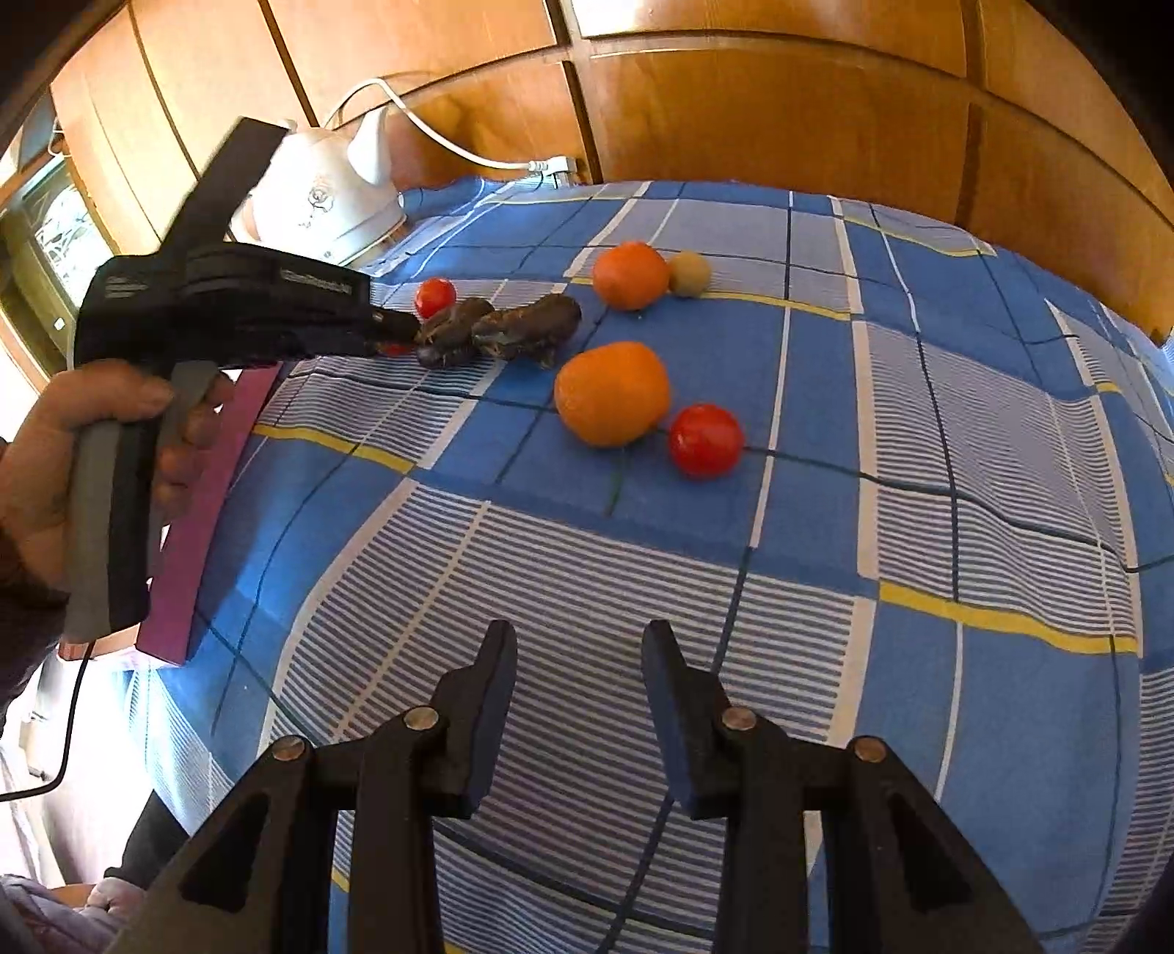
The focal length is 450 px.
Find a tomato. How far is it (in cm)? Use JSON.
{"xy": [706, 441], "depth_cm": 14.2}
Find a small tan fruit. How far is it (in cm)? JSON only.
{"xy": [690, 274], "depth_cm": 21.1}
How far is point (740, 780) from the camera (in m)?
0.063
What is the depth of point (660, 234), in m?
0.270
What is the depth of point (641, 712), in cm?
11.5
